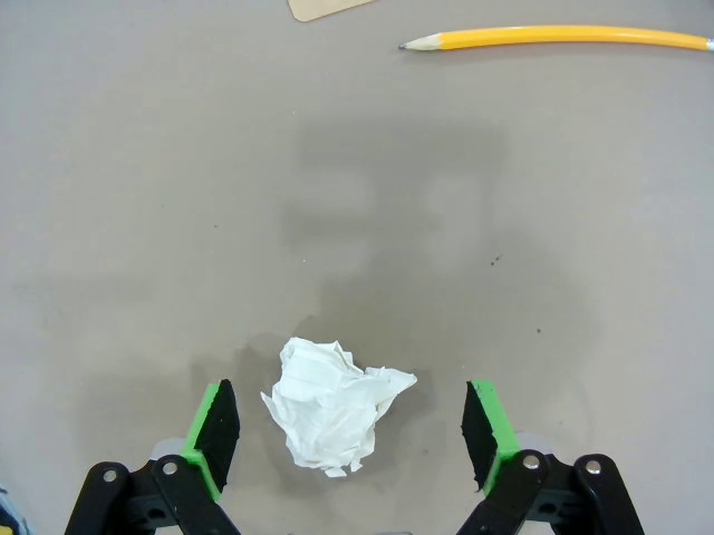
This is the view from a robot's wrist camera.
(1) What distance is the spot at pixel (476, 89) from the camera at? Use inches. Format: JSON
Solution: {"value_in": 5.6}
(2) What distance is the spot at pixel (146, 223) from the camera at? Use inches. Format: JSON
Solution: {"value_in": 6.2}
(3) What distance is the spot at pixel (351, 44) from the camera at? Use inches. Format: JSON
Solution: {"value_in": 5.6}
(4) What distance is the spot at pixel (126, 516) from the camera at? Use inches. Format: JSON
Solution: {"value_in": 3.0}
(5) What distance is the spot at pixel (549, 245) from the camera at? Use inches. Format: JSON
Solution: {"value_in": 5.9}
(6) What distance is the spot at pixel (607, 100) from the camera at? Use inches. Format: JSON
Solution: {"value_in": 5.5}
